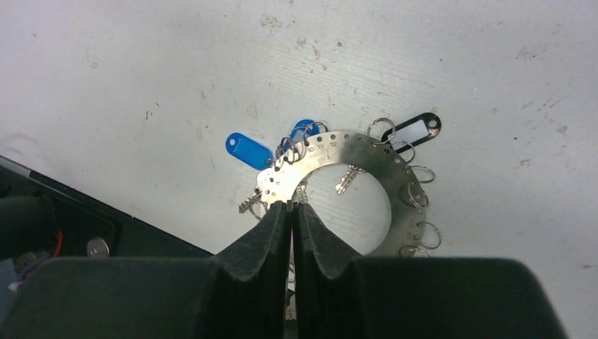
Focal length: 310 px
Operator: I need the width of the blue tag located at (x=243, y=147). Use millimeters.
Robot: 23 mm
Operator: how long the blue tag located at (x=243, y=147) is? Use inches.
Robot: 1.9 in
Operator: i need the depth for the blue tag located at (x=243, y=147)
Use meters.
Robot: 0.284 m
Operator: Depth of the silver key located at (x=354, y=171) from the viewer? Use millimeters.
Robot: 263 mm
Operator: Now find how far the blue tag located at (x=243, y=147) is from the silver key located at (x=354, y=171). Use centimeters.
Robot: 10.3 cm
